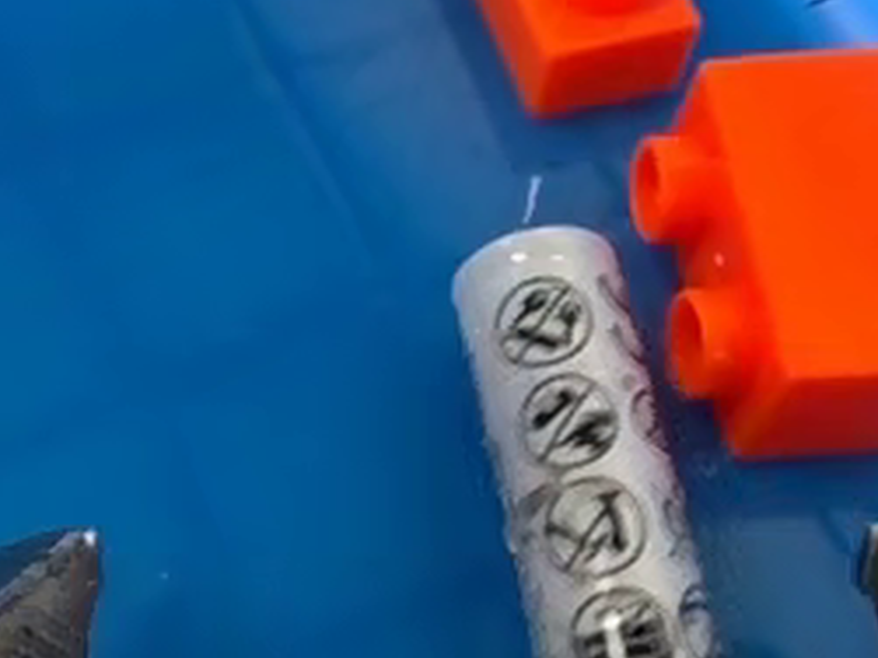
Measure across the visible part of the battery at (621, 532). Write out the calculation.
Physical span ~ 1.4 cm
Edge pixels: (515, 561), (687, 515)
Span in the image = sqrt((687 - 515)**2 + (561 - 515)**2) = 178 px
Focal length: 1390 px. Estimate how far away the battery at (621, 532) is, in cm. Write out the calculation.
Depth = focal length * physical span / span in the image = 1390 * 1.4 / 178 = 10.9 cm
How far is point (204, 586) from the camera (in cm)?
11.4
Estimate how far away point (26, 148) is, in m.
0.130
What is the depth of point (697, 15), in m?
0.139
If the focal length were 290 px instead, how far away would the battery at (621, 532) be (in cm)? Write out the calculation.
Depth = focal length * physical span / span in the image = 290 * 1.4 / 178 = 2.3 cm
